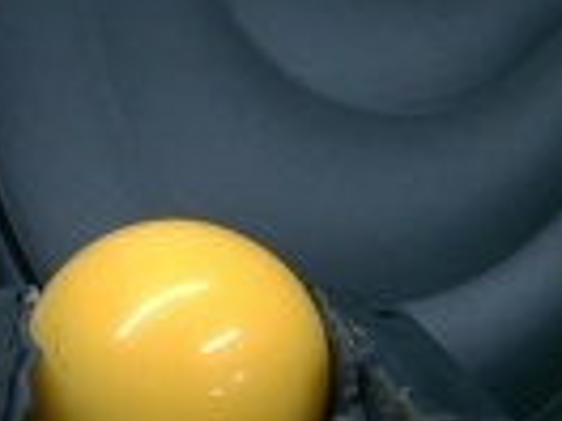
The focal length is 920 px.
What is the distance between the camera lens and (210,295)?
3.75 inches

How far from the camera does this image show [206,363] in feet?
0.303

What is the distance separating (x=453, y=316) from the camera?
0.566 feet

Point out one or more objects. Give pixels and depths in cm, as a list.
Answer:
- yellow ball (176, 372): 9.1 cm

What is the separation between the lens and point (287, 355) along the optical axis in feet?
0.317
